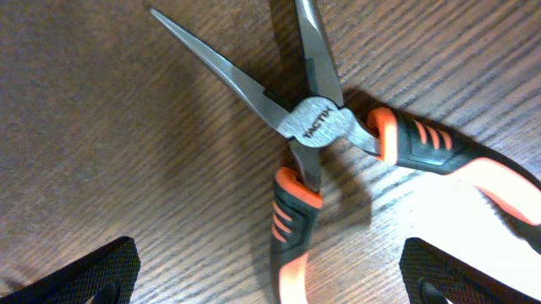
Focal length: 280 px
**Question:** Alignment to the pliers, two components please: lateral and vertical.
A. left 4.5 centimeters; down 3.7 centimeters
B. right 4.5 centimeters; down 3.7 centimeters
C. right 4.5 centimeters; up 3.7 centimeters
D. left 4.5 centimeters; up 3.7 centimeters
**Answer:** C.

**Question:** What advance is still needed to bring the fingertips level with the pliers, in cm?
**Answer:** 0.6 centimeters.

